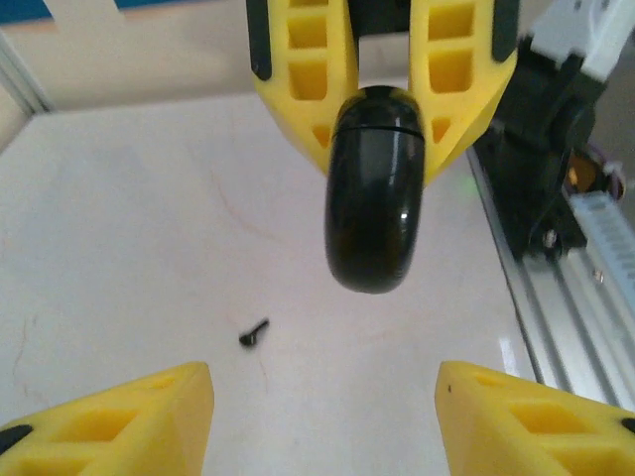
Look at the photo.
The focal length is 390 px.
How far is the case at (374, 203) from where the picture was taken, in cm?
7.6 centimeters
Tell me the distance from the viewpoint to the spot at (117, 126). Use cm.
62.9 centimeters
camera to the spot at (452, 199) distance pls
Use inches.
17.2 inches
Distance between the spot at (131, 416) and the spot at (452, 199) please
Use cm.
41.8 centimeters
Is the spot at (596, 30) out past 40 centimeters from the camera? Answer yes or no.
no
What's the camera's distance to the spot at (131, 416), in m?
0.068 meters
